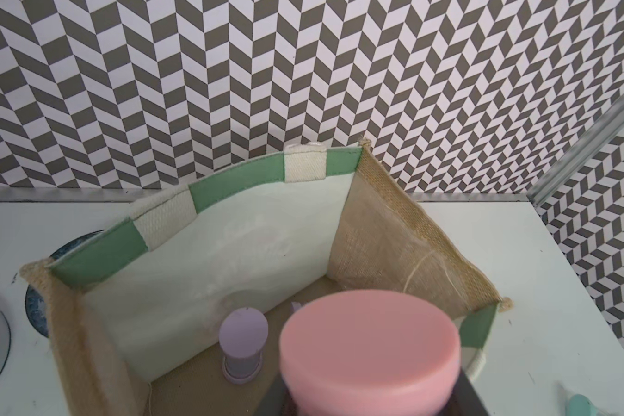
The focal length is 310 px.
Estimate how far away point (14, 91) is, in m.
0.341
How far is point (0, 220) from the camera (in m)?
0.392
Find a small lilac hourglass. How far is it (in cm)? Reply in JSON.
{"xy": [243, 346], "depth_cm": 28.9}
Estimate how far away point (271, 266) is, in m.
0.359
